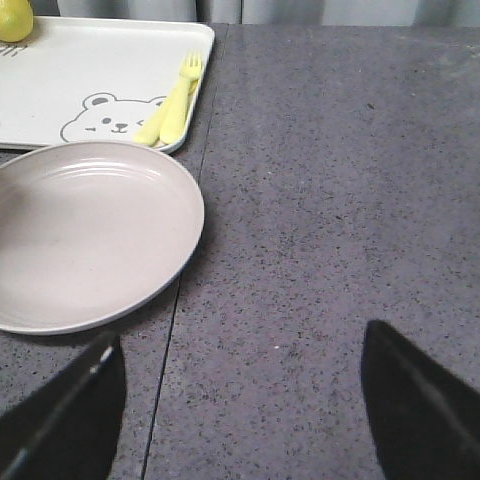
### Which way to the yellow fork at 173,100 from the tool tip, left or right?
left

### Please estimate how far the yellow fork at 173,100 lies ahead of the gripper tips along its pointing axis. I need it in cm. Just the number.
43.4

